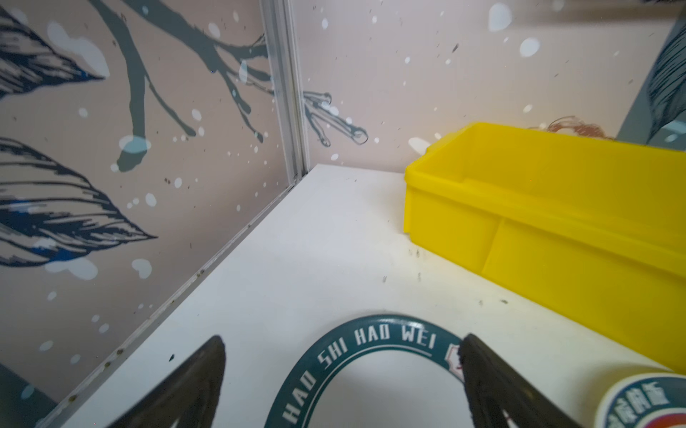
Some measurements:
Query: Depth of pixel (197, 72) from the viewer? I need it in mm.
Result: Roughly 317 millimeters from the viewpoint.
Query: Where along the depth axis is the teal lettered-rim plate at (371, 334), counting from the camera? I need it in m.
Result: About 0.210 meters.
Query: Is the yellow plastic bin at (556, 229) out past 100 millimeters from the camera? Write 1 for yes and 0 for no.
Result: 1
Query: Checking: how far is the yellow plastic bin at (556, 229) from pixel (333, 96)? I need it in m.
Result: About 0.406 meters apart.
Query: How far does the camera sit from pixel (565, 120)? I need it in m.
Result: Approximately 0.383 meters.
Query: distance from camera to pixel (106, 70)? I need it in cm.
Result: Looks like 23.1 centimeters.
